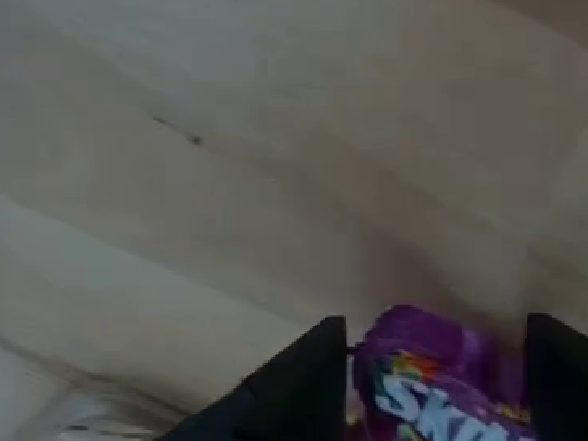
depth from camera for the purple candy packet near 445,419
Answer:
~3.9in
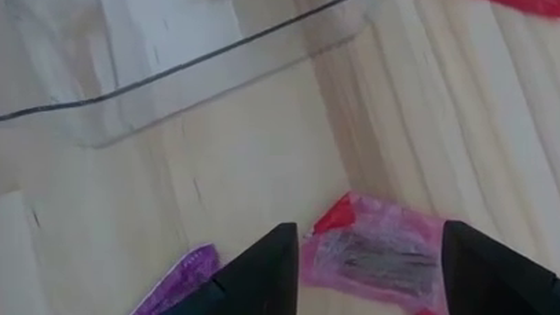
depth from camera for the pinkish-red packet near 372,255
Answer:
~11.3in
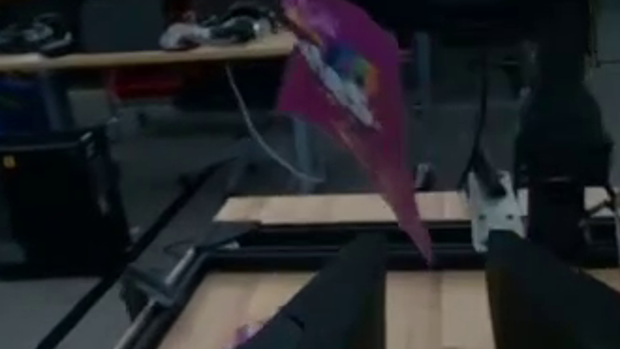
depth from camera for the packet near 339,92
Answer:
~5.8in
